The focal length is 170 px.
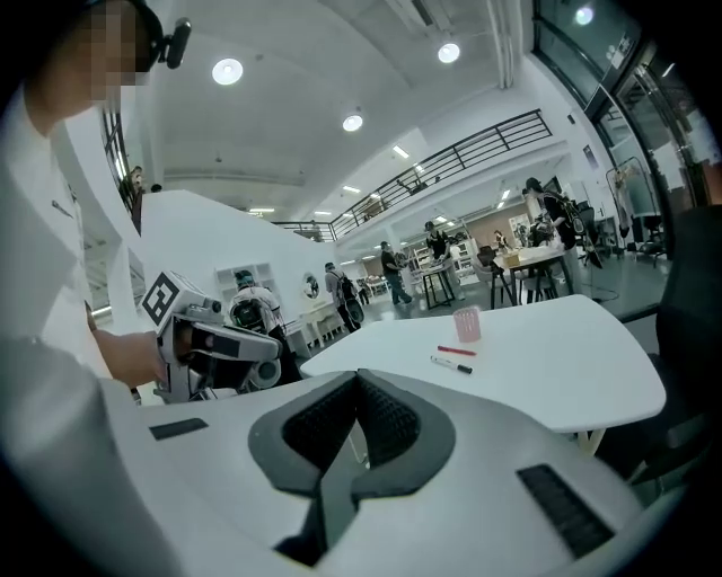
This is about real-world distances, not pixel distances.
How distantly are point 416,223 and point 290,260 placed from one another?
14.130ft

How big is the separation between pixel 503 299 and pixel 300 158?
6.754m

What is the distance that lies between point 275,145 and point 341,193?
333.0cm

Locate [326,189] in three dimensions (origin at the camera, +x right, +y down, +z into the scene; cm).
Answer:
(-127.5, -382.4, 628.1)

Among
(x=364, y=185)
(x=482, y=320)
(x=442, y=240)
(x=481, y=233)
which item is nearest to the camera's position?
(x=482, y=320)

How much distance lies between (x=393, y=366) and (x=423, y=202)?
4.775 metres

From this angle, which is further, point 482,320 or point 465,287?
point 465,287

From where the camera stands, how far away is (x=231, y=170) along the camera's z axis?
4165 millimetres

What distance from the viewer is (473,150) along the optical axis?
10.144ft

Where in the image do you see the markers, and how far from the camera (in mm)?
(452, 365), 437 mm

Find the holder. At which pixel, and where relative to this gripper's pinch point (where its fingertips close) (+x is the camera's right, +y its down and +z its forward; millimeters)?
(466, 327), offset (378, 94, 412)

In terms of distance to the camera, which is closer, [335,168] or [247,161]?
[247,161]

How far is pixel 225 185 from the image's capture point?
4.568 m

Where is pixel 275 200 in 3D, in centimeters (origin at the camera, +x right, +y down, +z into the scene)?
(-351.9, -362.5, 642.9)

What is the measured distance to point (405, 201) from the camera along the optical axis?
4.442m

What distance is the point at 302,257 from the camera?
12.298ft

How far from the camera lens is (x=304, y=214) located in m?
7.297

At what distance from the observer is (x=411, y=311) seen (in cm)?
364.5

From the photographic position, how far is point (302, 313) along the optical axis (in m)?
3.210
